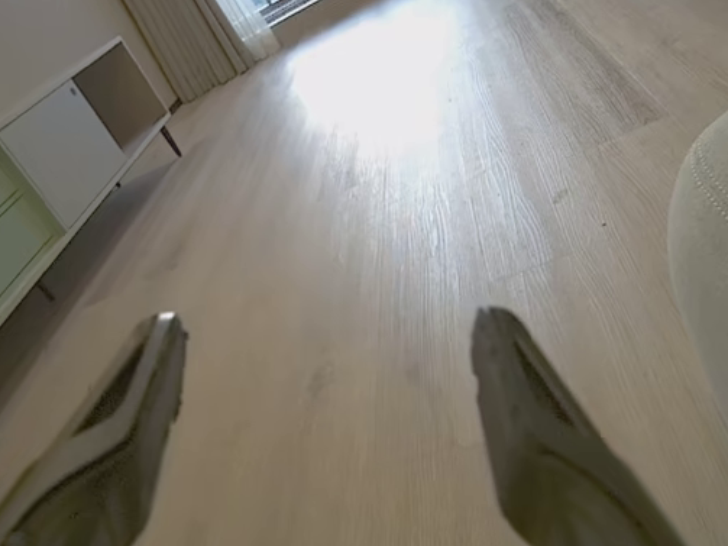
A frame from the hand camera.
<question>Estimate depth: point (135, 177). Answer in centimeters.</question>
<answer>About 282.3cm.</answer>
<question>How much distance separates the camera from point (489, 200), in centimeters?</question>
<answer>About 128.5cm.</answer>
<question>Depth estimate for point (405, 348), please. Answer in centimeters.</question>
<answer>About 105.8cm.</answer>
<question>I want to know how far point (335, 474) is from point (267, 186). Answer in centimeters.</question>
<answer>About 116.7cm.</answer>
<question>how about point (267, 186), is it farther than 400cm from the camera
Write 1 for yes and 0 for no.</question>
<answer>0</answer>
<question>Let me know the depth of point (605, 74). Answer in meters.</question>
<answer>About 1.460m.</answer>
